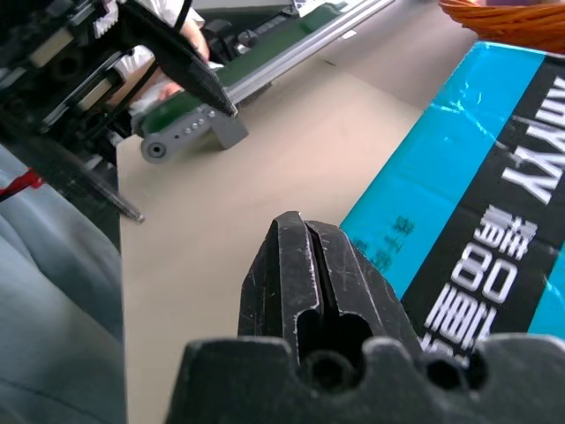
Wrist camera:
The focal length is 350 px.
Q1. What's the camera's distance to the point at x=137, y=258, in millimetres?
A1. Approximately 391 millimetres.

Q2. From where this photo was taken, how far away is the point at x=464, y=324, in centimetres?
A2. Roughly 12.3 centimetres from the viewpoint.

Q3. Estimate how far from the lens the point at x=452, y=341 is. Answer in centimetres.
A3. Approximately 12.1 centimetres.

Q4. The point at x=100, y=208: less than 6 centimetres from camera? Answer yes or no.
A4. No

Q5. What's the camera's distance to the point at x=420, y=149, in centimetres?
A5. Depth: 16.4 centimetres.

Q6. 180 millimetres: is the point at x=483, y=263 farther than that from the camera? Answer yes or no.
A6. No

